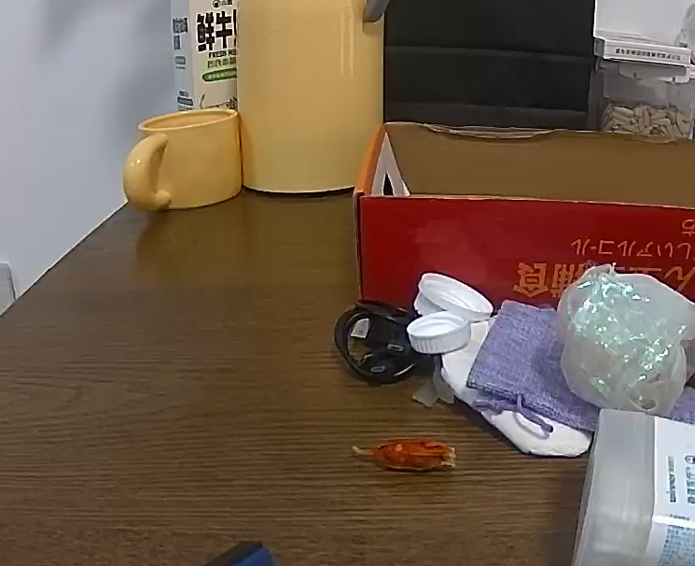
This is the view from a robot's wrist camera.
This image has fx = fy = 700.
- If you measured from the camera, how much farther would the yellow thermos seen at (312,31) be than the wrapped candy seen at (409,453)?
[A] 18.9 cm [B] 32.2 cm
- B
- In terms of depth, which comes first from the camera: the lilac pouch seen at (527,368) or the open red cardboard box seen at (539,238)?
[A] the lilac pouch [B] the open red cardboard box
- A
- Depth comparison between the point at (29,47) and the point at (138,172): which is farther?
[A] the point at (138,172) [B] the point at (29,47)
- B
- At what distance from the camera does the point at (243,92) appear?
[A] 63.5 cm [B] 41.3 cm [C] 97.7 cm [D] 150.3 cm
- A
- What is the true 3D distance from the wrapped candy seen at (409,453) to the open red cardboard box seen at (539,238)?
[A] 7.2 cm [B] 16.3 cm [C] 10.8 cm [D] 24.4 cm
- B
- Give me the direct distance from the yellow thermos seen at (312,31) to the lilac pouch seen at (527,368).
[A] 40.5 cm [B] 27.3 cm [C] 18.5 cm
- A
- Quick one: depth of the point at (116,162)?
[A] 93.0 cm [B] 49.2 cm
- A
